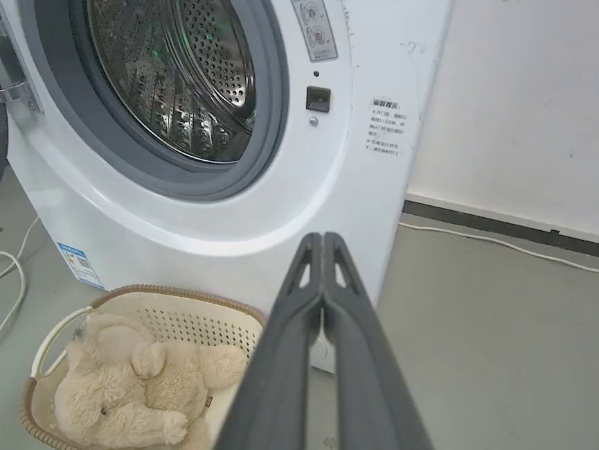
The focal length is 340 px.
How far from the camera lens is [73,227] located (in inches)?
23.29

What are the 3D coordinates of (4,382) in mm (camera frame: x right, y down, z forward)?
(-515, 274, 590)

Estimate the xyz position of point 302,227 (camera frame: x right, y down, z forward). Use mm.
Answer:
(3, 2, 389)

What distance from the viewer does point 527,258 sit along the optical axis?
81.7 cm

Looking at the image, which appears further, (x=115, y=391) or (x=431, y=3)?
(x=115, y=391)

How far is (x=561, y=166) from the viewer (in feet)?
2.387

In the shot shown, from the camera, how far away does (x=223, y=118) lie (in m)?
0.472

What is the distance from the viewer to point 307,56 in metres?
0.296

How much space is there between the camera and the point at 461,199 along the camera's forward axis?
2.847 ft

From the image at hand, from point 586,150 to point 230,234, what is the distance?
763mm

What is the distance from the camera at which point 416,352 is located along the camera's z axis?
0.638m

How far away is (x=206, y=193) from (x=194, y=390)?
281 mm

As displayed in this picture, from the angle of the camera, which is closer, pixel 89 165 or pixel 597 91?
pixel 89 165

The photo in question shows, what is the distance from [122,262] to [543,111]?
34.45 inches

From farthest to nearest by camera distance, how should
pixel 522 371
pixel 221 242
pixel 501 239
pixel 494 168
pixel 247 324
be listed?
pixel 501 239 > pixel 494 168 > pixel 522 371 > pixel 247 324 > pixel 221 242

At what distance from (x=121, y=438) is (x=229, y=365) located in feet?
0.553

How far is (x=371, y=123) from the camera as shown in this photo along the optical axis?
0.948ft

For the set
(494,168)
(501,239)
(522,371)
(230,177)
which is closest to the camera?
(230,177)

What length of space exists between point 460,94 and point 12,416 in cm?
102.6

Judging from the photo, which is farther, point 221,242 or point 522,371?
point 522,371

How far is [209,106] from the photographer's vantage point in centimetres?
47.2

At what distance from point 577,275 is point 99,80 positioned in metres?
1.044

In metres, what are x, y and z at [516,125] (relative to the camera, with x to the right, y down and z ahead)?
(0.473, -0.217, 0.717)
